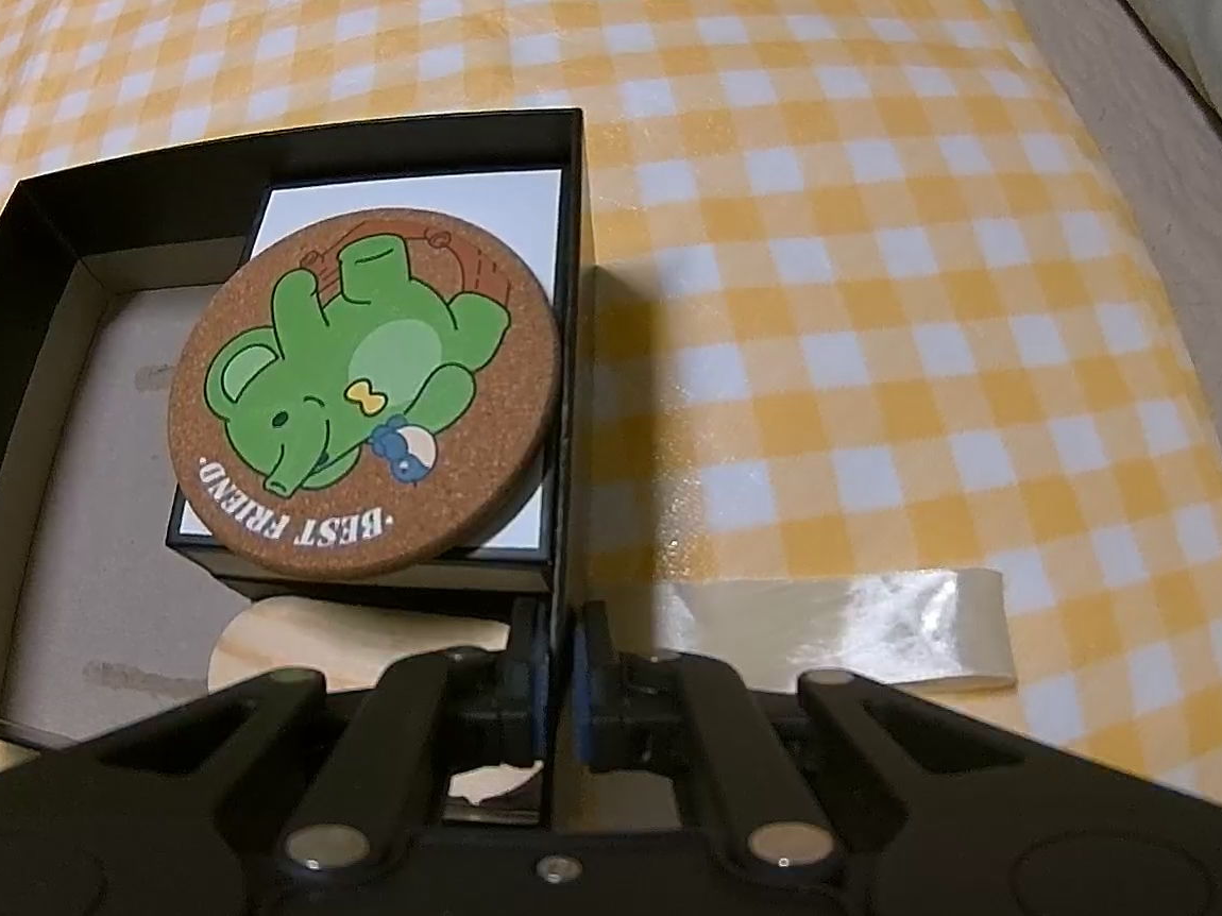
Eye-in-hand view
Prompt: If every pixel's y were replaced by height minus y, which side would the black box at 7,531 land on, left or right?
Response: left

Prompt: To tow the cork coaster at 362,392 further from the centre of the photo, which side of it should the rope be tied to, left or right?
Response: left

